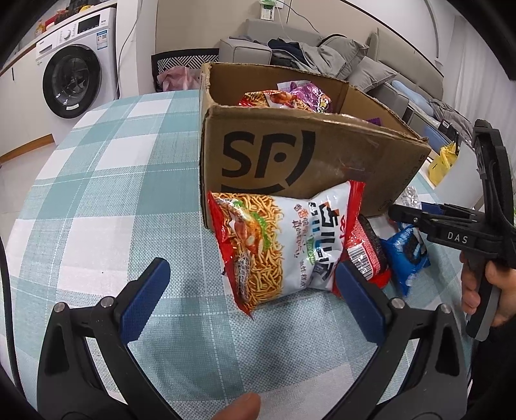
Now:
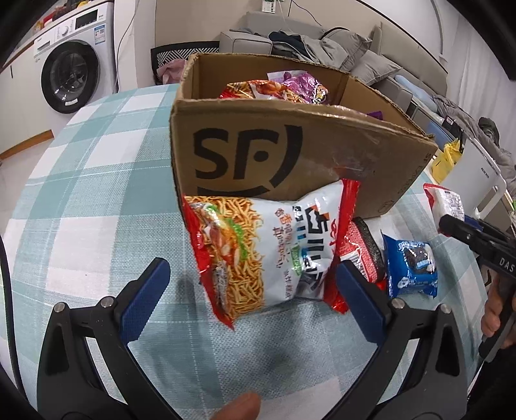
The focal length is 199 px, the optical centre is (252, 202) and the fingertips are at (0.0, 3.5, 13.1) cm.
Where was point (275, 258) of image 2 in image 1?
[293, 248]
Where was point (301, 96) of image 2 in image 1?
[307, 105]
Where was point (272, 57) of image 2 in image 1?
[279, 68]
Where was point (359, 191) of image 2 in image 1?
[364, 190]
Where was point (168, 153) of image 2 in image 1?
[180, 157]
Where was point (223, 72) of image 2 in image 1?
[233, 81]
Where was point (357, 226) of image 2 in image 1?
[360, 223]
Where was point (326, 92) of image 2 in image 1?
[329, 101]
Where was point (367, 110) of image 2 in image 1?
[367, 116]
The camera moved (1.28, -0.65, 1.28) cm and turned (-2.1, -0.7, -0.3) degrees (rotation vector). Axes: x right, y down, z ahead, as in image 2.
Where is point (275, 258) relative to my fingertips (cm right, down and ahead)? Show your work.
Same point in image 1: (293, 248)
Lens distortion: small
Without the rotation = (293, 248) rotated by (2.1, 0.7, 0.3) degrees = (295, 241)
Shift in x = 295 − 275 = 20 px
Pixels from centre = 295 − 252 = 43 px
Depth = (focal length × move right − pixels from centre × move ahead) / shift = (199 × 1.28 − 43 × 1.28) / 20 = (254.72 − 55.04) / 20 = 199.68 / 20 = 10.0 cm
Right of the camera = (x − centre x) × depth / focal length = (275 − 252) × 10.0 / 199 = 1.2 cm
Down from the camera = (y − centre y) × depth / focal length = (258 − 202) × 10.0 / 199 = 2.8 cm
Offset = (right, down, depth) − fingertips = (1.2, 2.8, 10.0) − (0.0, 3.5, 13.1) = (1.2, -0.7, -3.1) cm
Would the fingertips close on that exact spot? maybe
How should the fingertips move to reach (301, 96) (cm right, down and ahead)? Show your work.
Same point in image 1: (307, 105)
Lens distortion: too large to triangulate
Depth by eye ≈ 16.2 cm
Right of the camera ≈ 4.6 cm
Down from the camera ≈ -9.8 cm
Offset = (right, down, depth) − fingertips = (4.6, -9.8, 16.2) − (0.0, 3.5, 13.1) = (4.6, -13.3, 3.1) cm
Would the fingertips close on that exact spot? no
